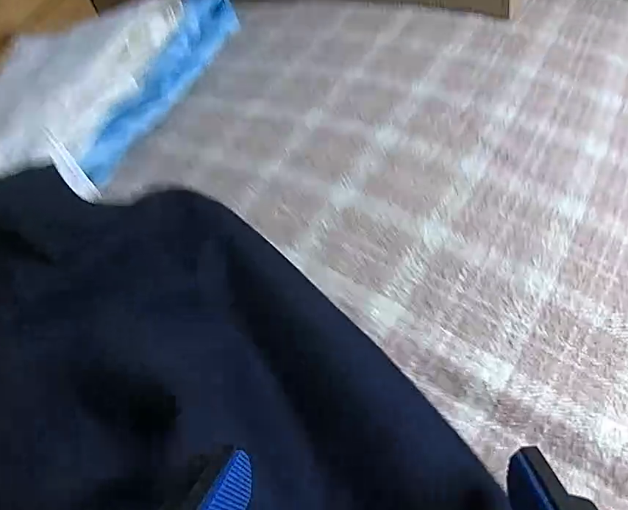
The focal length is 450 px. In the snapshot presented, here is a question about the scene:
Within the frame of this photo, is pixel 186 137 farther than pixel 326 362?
Yes

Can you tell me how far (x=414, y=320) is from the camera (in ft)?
0.59

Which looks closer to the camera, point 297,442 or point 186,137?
point 297,442

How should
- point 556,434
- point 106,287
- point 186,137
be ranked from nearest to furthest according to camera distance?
1. point 556,434
2. point 106,287
3. point 186,137

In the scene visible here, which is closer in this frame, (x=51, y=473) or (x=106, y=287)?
(x=51, y=473)

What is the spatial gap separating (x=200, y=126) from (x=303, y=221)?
13.8cm

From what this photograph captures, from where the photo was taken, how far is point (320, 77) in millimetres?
293

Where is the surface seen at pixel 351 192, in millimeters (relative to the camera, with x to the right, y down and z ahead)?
(18, -32, 229)

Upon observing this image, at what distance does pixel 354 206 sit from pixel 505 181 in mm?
74

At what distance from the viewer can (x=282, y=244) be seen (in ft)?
0.74

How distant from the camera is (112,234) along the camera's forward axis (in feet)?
0.69

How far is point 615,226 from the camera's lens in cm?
16.9

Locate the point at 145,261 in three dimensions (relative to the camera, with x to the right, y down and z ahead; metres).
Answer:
(-0.077, 0.001, 0.198)

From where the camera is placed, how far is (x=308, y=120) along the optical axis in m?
0.27

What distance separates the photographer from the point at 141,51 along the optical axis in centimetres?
32.3

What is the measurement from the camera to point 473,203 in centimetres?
20.0

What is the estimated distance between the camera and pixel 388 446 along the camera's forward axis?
0.435 feet

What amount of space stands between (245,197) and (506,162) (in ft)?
0.46

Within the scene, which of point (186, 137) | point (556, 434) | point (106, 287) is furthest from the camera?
point (186, 137)

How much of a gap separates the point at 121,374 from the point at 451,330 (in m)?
0.13

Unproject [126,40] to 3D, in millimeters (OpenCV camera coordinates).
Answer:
(-159, -184, 326)

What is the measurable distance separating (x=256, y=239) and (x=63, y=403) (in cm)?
10.9

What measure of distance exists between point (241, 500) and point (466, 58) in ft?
0.88
